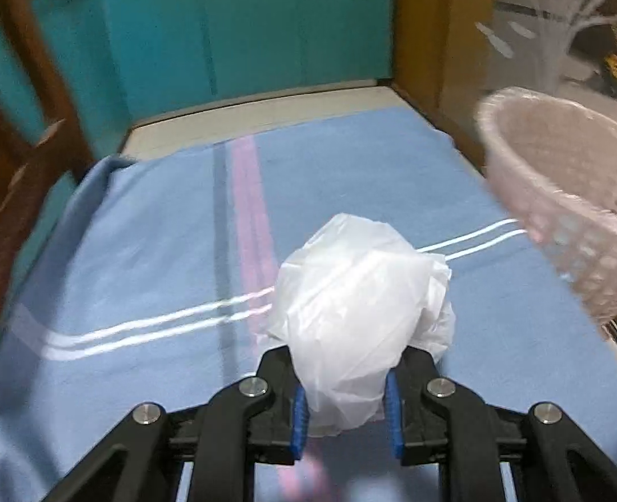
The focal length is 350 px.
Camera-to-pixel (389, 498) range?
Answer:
~5.3 in
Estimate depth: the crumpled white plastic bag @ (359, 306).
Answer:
~3.3 in
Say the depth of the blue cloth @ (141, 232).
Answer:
~11.4 in
